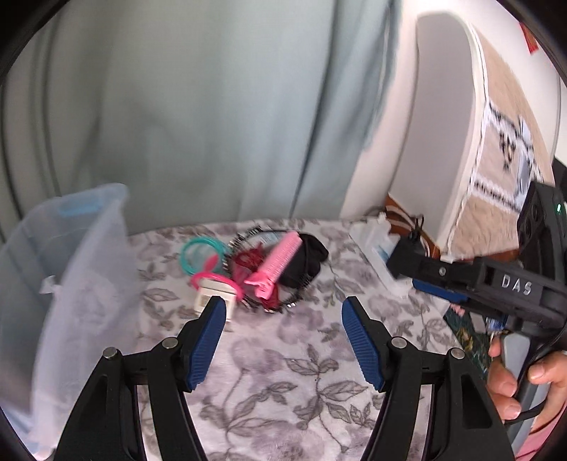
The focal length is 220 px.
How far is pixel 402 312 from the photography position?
29.4 cm

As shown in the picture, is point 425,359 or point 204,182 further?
point 204,182

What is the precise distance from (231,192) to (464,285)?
35.4 cm

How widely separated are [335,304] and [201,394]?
8.54 inches

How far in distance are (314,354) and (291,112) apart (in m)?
0.321

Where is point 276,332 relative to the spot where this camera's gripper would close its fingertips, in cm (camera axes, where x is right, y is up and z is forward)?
(-0.6, -7.8, 12.8)

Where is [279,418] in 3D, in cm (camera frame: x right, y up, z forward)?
(-0.3, -18.3, 17.2)

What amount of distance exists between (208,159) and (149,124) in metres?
0.116

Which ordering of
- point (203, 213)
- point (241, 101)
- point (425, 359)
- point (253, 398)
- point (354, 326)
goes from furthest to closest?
point (203, 213) → point (241, 101) → point (253, 398) → point (354, 326) → point (425, 359)

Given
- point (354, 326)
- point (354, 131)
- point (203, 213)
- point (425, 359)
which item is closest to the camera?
point (425, 359)

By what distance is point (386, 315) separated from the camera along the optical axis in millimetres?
289

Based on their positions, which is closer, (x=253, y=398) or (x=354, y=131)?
(x=253, y=398)

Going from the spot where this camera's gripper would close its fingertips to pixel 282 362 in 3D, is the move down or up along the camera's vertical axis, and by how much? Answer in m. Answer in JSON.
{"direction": "down", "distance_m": 0.104}

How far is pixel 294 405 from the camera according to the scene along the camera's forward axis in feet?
0.610

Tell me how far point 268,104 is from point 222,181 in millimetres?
150

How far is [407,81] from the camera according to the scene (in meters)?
0.281

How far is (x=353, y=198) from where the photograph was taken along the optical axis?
425 mm

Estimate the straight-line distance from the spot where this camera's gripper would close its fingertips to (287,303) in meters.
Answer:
0.166

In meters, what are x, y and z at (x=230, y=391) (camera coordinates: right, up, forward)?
(-0.056, -0.160, 0.191)

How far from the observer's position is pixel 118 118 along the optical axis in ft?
0.735

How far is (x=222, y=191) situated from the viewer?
0.361 meters

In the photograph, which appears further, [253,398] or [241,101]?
[241,101]

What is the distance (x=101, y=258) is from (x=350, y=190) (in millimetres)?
411

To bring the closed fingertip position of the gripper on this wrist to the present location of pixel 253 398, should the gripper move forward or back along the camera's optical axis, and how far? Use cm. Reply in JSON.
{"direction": "forward", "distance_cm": 5.8}

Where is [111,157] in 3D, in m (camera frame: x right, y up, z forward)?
(-0.291, 0.147, 0.266)

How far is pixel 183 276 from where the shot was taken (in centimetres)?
31.0

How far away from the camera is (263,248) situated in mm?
339
